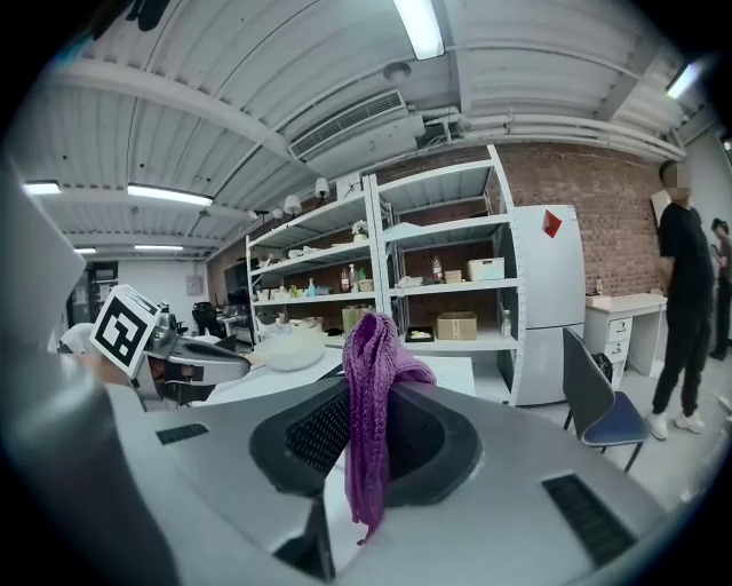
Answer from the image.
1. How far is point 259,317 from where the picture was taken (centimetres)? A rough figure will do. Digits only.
204
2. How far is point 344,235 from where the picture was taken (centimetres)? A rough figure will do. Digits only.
218
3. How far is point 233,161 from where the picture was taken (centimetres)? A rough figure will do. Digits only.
161
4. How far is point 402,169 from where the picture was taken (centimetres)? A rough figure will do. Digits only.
183
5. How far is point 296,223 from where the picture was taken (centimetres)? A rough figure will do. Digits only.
173
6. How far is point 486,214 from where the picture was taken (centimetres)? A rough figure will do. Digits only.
96
